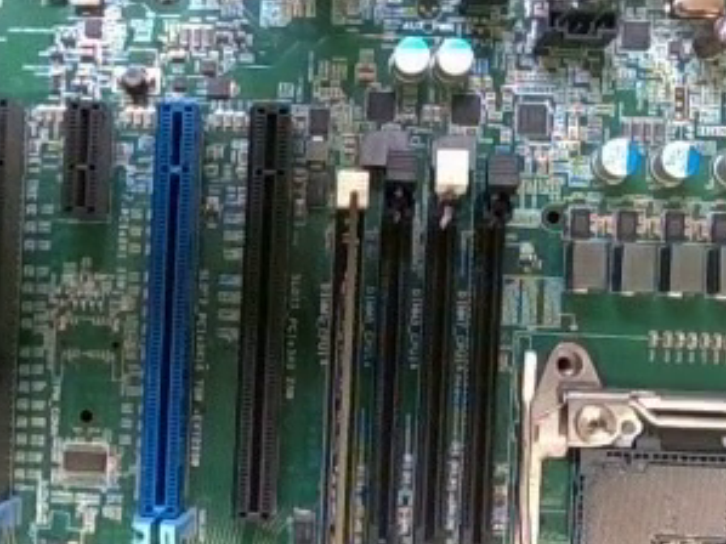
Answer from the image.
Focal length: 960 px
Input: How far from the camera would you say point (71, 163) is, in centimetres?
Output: ~21 centimetres
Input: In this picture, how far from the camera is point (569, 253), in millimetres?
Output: ~215 millimetres
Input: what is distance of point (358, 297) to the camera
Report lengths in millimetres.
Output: ~213 millimetres
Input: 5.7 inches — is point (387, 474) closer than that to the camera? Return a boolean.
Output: false
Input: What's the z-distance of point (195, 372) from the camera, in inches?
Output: ~8 inches
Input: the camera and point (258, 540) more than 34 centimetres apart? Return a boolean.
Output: false
